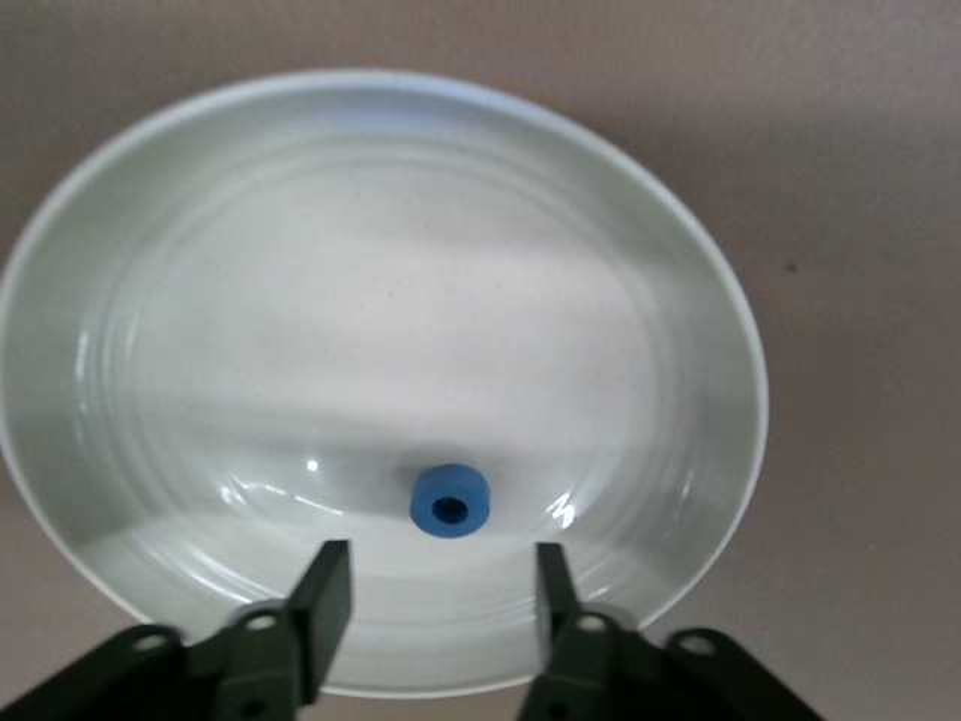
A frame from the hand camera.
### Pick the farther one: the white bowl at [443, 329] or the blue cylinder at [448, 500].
the blue cylinder

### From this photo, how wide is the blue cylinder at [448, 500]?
2.4 centimeters

